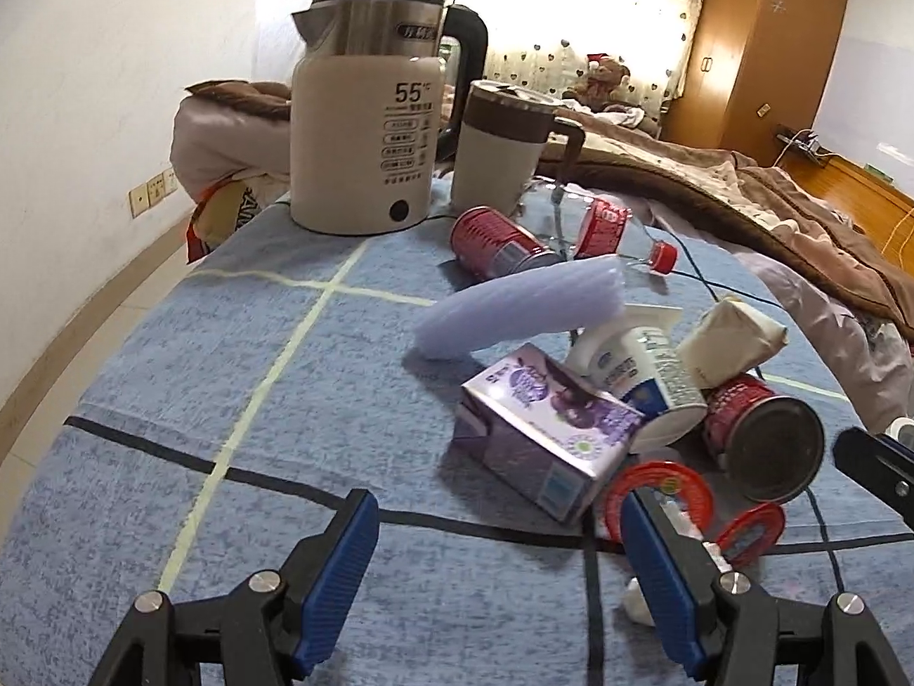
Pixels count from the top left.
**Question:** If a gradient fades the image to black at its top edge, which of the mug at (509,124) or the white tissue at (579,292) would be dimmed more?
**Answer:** The mug.

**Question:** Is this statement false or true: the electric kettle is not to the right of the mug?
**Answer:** True.

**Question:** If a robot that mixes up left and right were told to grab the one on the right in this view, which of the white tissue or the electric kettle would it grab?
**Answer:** The electric kettle.

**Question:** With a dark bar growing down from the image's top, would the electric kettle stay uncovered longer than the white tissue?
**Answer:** No.

